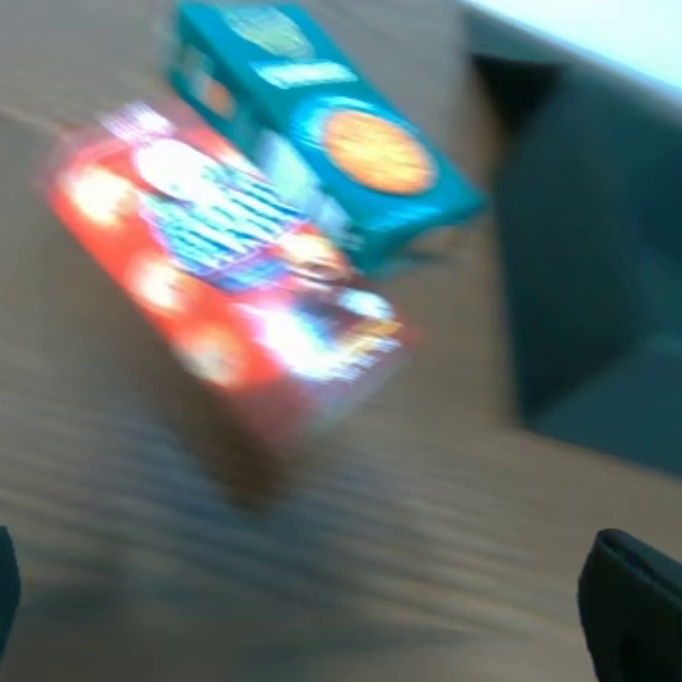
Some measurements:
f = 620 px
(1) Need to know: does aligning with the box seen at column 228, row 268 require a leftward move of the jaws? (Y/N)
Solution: Y
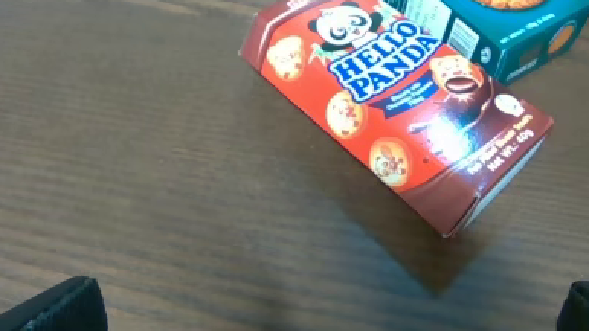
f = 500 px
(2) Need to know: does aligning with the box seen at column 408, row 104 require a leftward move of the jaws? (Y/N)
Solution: N
